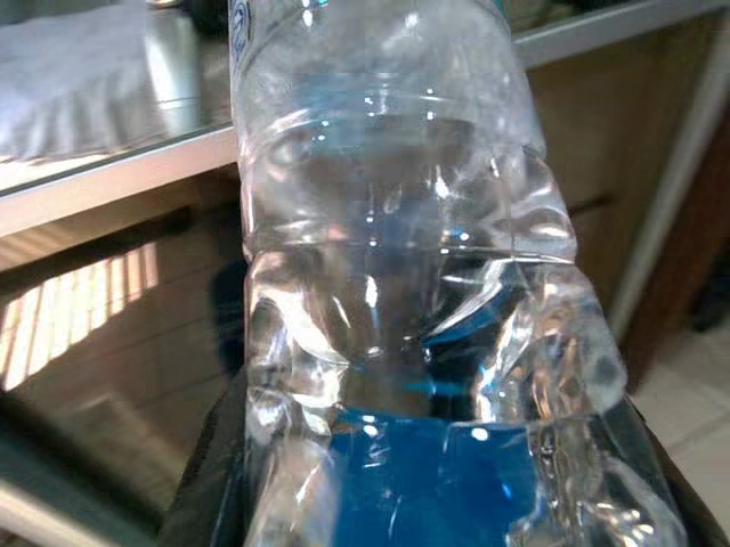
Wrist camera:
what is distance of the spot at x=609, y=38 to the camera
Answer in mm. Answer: 423 millimeters
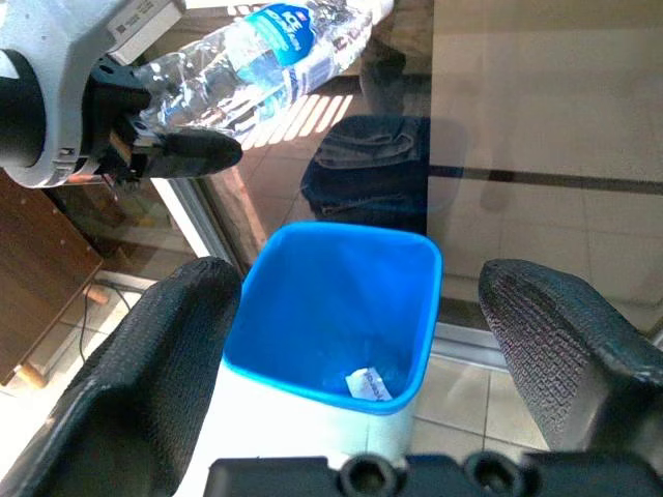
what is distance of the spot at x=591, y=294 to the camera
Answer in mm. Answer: 73 millimeters
